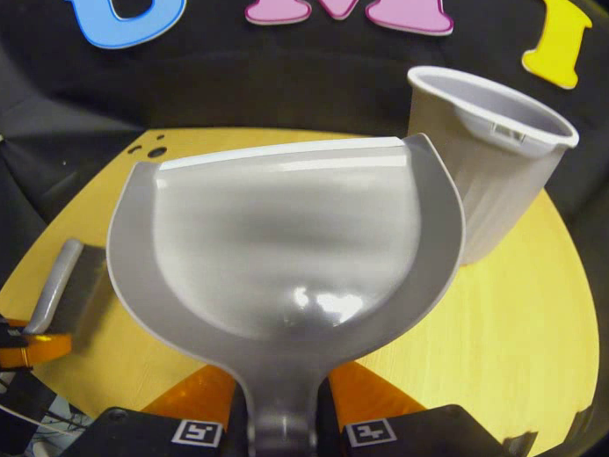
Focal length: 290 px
- Guess how far the spot at (147, 175) is from the lens. [centimetres]
- 17.9 centimetres
- Give a pixel on the grey dustpan, and its distance along the optical axis in centimetres. It may not be in the frame, in which case answer null.
- (286, 248), 16.8 centimetres
- At which pixel can you see the desktop, and how far away, in centimetres? It may not be in the frame, in which case answer null.
- (504, 327), 29.8 centimetres
